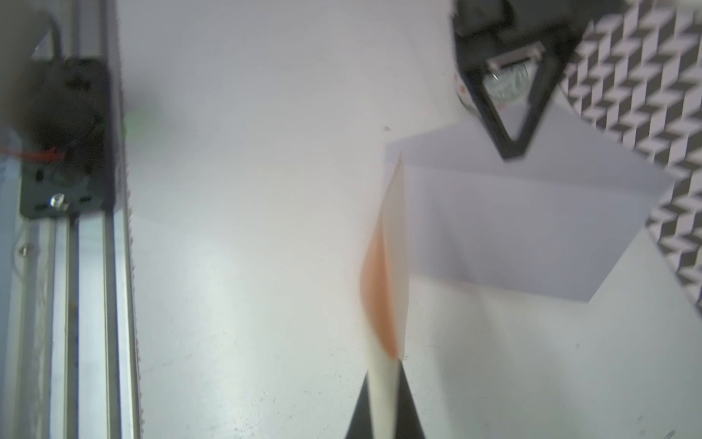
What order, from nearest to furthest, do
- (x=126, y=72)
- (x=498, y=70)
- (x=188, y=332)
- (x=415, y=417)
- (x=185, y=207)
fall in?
(x=415, y=417)
(x=498, y=70)
(x=188, y=332)
(x=185, y=207)
(x=126, y=72)

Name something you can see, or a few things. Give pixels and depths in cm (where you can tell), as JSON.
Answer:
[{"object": "envelope", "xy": [513, 227], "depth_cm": 35.0}, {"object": "folded letter paper", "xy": [383, 285]}]

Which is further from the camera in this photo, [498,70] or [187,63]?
[187,63]

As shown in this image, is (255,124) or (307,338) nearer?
(307,338)

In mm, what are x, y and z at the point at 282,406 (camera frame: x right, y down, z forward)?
(-71, 166, 237)

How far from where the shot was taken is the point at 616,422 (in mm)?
290

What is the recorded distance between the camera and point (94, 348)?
23.5 cm

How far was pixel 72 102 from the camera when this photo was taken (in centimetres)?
27.8

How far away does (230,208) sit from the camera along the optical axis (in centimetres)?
29.1

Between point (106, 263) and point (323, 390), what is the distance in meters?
0.257

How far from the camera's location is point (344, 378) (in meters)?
0.255

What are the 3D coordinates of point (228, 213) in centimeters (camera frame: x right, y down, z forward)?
(-14.9, -1.0, 28.9)

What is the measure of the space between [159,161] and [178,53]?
0.535 ft

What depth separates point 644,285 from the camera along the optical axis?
1.186 feet

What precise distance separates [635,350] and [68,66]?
2.649ft

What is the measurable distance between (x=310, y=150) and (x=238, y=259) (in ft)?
0.517

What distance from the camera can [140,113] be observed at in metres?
0.311

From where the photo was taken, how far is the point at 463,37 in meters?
0.151
